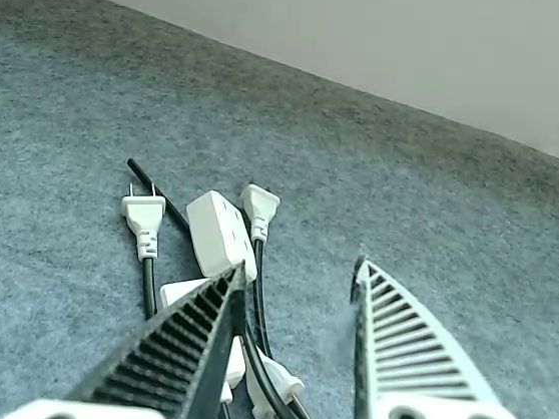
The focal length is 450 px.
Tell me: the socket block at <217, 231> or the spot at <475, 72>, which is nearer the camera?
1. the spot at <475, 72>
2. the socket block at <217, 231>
2
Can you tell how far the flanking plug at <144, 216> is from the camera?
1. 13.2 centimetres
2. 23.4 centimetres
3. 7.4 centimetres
2
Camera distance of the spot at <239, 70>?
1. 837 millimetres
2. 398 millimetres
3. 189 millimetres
2
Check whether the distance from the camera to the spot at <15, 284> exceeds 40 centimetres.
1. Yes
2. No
2
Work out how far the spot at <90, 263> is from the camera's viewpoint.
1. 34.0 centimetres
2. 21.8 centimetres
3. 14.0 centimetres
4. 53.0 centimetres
2
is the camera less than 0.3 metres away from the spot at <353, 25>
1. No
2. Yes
1
